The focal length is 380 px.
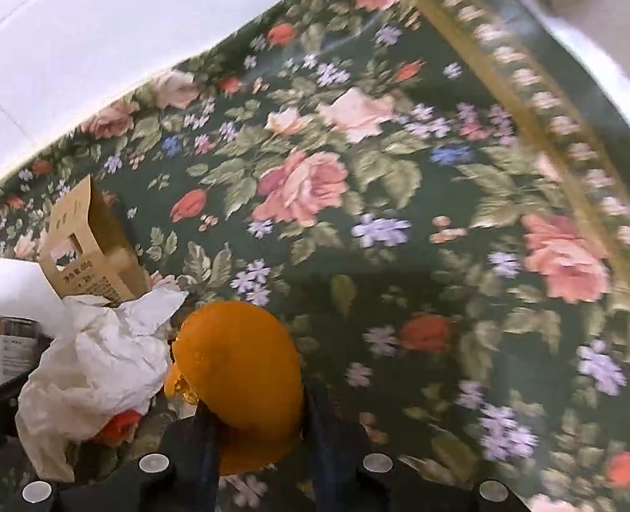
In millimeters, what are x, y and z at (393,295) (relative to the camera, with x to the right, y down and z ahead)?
(37, 18, 173)

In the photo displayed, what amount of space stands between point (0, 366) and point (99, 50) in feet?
0.823

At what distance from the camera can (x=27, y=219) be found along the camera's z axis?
0.950ft

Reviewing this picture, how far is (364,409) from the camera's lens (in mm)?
148

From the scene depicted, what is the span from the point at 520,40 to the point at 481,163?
8.4cm

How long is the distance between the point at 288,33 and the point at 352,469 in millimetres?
302

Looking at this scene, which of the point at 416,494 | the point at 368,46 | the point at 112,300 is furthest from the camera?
the point at 368,46

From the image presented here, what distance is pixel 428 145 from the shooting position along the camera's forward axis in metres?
0.218

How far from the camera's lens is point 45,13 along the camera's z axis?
7.67 inches

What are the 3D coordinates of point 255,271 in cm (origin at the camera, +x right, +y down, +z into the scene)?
(-3.1, 0.8, 19.6)

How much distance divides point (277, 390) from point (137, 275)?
14.5cm

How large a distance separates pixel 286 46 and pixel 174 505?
1.020 ft

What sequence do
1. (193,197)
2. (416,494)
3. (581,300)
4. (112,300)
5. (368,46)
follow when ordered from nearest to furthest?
(416,494)
(581,300)
(112,300)
(193,197)
(368,46)

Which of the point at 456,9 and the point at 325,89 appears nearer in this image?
the point at 456,9

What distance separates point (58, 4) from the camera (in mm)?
195

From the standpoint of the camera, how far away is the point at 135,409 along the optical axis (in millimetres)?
164

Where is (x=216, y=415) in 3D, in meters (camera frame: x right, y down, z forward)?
(-0.025, 0.042, 0.092)

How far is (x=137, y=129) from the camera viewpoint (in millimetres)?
298

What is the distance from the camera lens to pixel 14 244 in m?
0.274

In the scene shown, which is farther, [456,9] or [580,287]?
[456,9]

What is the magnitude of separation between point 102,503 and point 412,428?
120mm

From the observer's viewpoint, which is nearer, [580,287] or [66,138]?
[580,287]

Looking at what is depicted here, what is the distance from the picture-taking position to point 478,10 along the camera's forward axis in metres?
0.187
